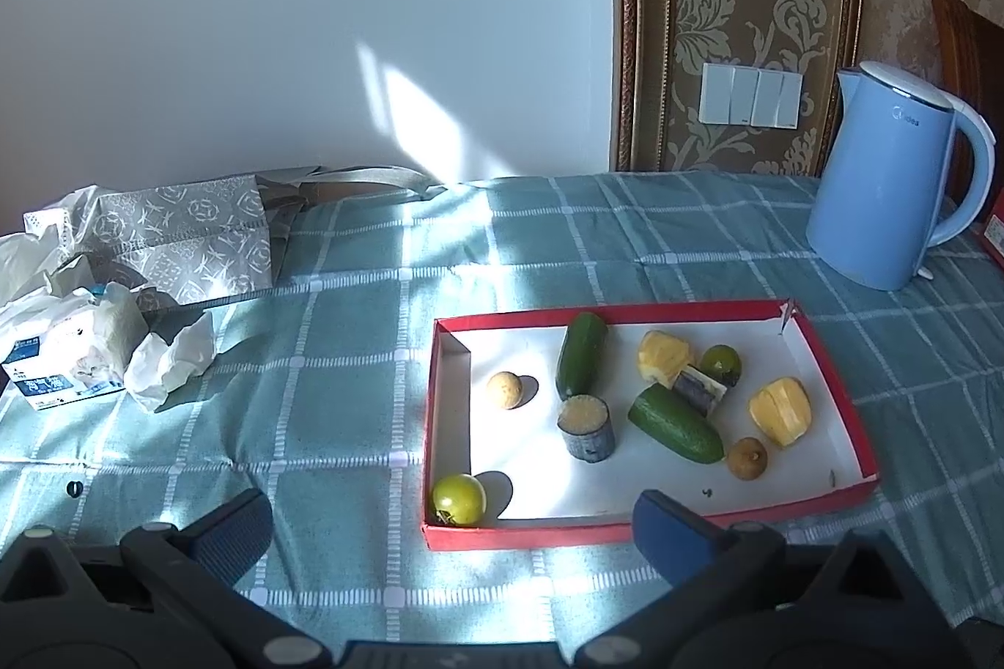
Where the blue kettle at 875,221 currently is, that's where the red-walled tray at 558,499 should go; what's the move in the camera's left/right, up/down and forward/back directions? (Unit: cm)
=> right 37.9 cm / up 23.7 cm / forward 9.2 cm
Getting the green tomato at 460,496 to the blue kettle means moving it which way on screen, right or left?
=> right
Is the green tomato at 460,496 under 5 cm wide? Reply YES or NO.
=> YES
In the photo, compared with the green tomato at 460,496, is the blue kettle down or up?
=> up
